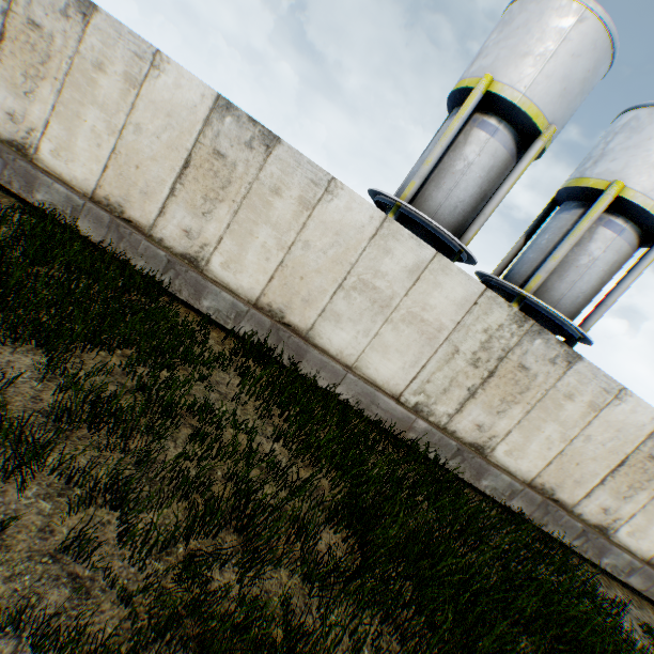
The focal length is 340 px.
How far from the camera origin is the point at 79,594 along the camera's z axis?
238 cm

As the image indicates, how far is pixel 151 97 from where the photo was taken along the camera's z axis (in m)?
6.07

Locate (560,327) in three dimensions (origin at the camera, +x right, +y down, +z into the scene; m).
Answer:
(9.07, 0.01, 13.32)

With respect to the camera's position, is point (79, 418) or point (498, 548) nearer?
point (79, 418)

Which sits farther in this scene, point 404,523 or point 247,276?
point 247,276

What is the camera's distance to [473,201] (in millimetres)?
12239

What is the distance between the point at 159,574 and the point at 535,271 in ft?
46.1

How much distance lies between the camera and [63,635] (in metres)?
2.17

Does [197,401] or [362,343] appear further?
[362,343]

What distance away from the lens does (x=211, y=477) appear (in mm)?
3880

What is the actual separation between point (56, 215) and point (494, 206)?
12.5 m

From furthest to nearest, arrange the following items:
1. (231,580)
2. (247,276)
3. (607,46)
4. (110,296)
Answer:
(607,46) > (247,276) > (110,296) > (231,580)

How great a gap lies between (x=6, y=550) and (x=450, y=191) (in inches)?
522

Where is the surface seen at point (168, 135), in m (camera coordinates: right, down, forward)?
(-2.91, -3.52, 6.22)

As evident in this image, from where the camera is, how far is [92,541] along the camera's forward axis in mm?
2686

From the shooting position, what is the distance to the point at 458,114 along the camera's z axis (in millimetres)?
11281

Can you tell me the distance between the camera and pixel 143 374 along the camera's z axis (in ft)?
15.2

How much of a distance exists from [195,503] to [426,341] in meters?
5.23

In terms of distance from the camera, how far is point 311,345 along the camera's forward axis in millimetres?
7152

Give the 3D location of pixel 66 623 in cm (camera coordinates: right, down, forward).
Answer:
(-168, 192, 222)

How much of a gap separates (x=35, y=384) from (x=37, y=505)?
1.42m

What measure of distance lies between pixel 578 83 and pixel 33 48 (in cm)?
1442

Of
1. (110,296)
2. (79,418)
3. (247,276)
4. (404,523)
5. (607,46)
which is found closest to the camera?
(79,418)
